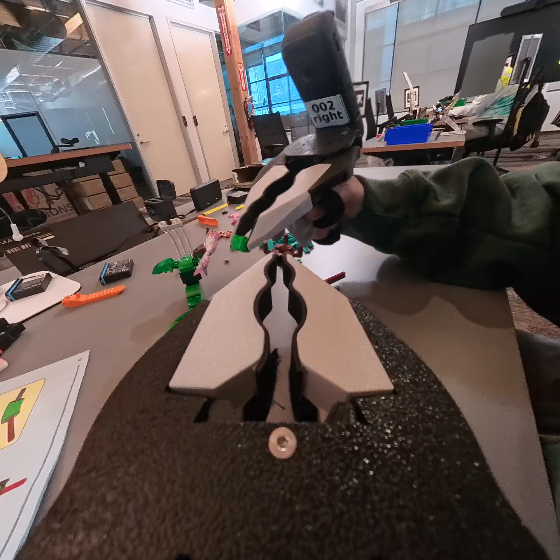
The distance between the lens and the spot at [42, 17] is 2.59 metres.
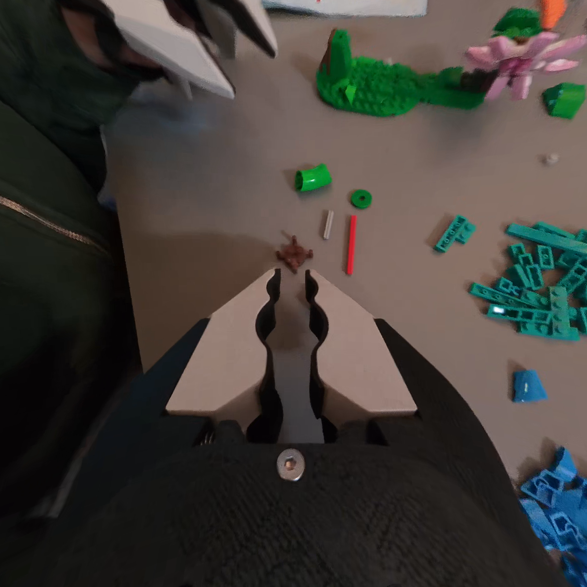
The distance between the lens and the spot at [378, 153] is 0.21 metres.
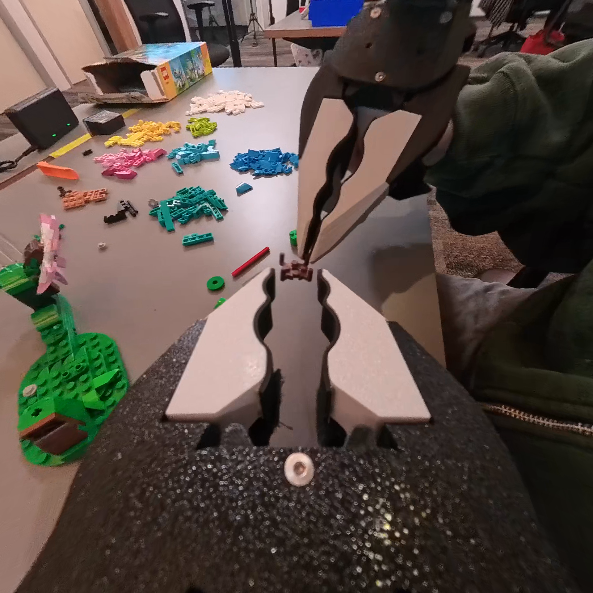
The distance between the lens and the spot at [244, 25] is 4.63 metres.
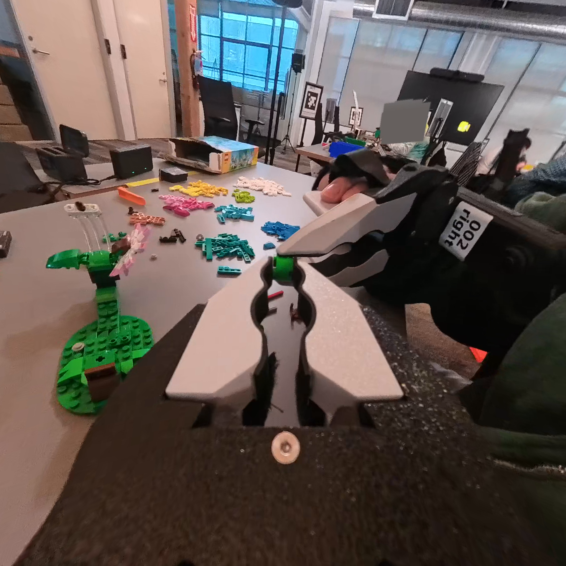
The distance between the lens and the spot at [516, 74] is 4.42 metres.
